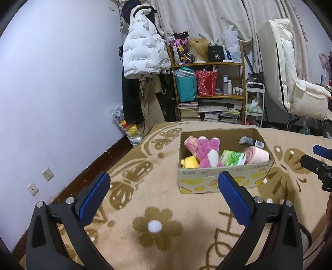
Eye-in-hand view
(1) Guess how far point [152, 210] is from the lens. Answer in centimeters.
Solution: Roughly 29.3 centimeters
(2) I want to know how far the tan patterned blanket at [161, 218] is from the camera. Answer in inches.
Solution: Roughly 10.6 inches
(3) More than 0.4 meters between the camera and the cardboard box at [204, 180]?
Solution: No
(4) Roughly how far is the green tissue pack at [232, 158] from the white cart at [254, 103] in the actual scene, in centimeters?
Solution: Roughly 107.0 centimeters
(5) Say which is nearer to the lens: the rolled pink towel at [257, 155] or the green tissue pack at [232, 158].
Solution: The rolled pink towel
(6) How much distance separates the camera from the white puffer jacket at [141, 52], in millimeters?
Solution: Roughly 823 millimeters
